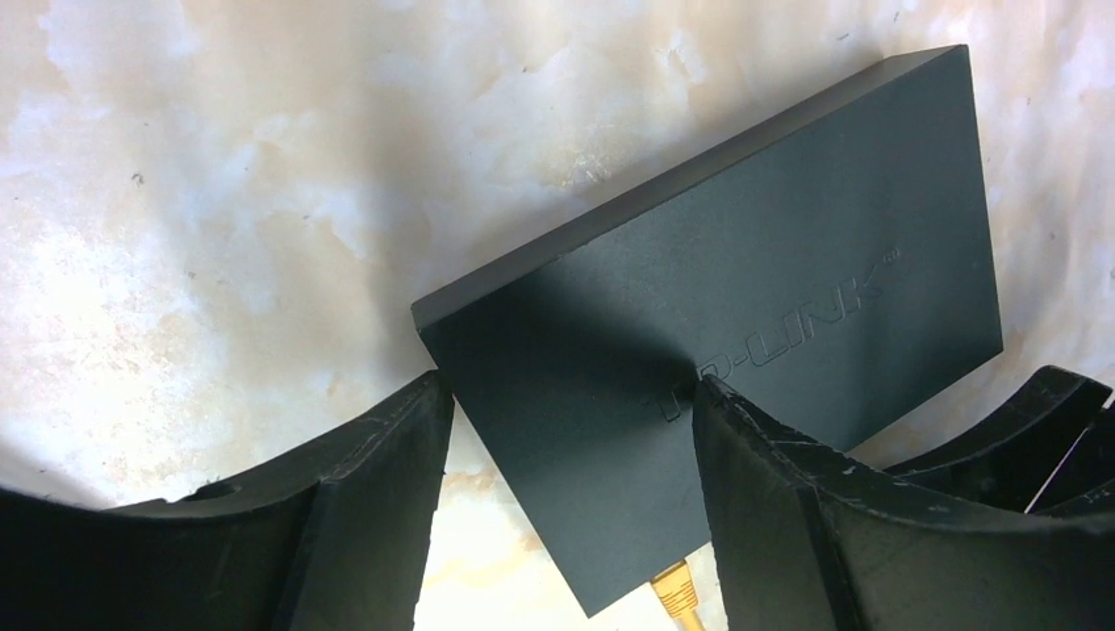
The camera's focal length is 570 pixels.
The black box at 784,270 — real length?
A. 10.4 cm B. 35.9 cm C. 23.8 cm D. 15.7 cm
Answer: D
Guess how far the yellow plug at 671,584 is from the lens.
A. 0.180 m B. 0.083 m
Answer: A
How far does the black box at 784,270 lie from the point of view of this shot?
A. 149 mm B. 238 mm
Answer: A
